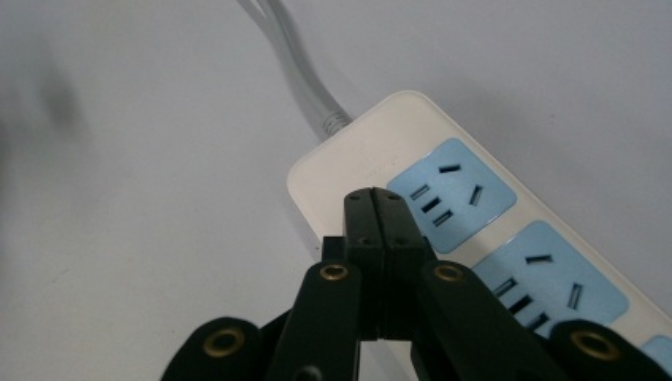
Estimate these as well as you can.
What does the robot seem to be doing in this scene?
Reaching toward a power strip
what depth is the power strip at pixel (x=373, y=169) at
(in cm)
13.6 cm
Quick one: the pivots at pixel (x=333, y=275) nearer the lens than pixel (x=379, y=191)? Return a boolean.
true
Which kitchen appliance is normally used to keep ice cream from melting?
A freezer
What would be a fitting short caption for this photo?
Robot gripper over a power strip
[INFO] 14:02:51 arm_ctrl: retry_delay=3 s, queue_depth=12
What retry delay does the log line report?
3 s
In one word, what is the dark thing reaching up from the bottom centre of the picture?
Gripper
